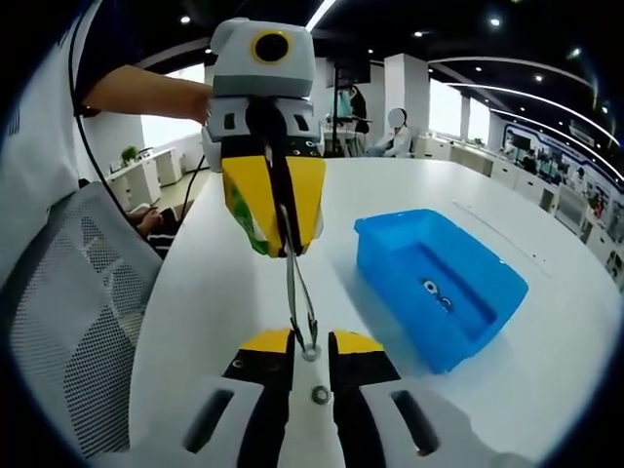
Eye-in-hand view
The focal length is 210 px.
The surface at <412, 215> or the surface at <270, 240>: which one is farther away from the camera? Answer in a sentence. The surface at <412, 215> is further away.
Could you tell me how far apart the surface at <241, 244> and the surface at <392, 148> really are? Tell me briefly. Straight line: 2249 millimetres.
Which one's further back, the surface at <241, 244> or the surface at <331, 153>? Answer in a sentence. The surface at <331, 153>, it's more distant.
